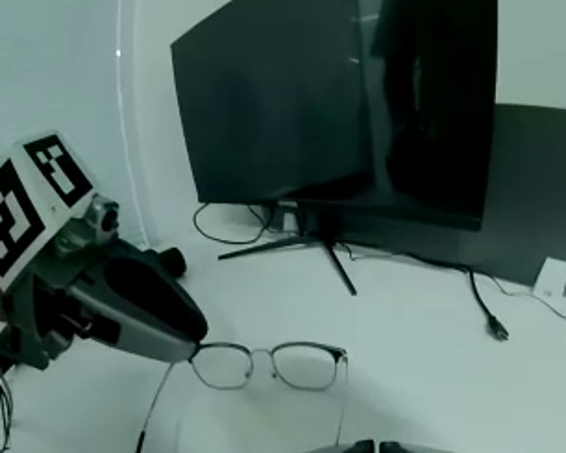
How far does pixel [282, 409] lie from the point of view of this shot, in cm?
The camera is 20.7 centimeters from pixel [282, 409].
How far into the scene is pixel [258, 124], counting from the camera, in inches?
Roughly 19.8 inches from the viewpoint.
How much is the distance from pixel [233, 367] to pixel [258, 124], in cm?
About 38.8 centimeters, straight-line.
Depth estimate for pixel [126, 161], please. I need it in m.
About 0.842 meters.
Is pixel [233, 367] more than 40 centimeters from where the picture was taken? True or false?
False.
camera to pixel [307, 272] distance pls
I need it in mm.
472 millimeters or so.
